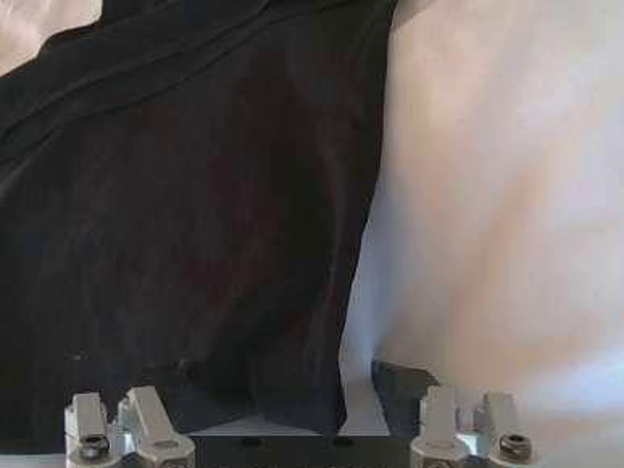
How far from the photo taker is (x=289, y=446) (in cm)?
13.6

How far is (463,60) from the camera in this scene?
0.816 ft

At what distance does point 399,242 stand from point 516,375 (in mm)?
63

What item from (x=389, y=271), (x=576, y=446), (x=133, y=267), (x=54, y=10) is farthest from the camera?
(x=54, y=10)

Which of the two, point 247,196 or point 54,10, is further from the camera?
point 54,10

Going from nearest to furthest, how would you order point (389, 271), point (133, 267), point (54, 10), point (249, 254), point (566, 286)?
point (566, 286) < point (389, 271) < point (249, 254) < point (133, 267) < point (54, 10)

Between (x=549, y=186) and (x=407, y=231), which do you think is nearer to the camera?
(x=549, y=186)

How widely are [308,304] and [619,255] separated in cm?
9.7

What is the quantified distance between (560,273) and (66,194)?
265 millimetres

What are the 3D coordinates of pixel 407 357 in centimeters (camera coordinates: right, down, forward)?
(2.9, 3.8, 19.9)

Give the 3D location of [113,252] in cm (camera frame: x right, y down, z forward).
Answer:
(-9.6, 0.9, 29.8)

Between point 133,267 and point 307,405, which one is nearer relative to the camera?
point 307,405

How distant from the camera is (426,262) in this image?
213 millimetres

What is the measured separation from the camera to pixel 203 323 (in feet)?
0.794

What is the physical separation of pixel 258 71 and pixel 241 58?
0.023m

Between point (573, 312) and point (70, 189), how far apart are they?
0.272 meters

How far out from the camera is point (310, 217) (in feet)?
0.798

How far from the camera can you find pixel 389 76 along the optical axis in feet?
0.897

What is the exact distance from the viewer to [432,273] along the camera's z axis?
20.9cm

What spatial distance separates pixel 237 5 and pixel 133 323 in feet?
0.631

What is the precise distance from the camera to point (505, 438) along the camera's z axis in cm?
13.1

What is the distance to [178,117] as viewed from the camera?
13.02 inches

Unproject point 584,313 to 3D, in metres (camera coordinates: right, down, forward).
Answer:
(0.072, 0.021, 0.175)
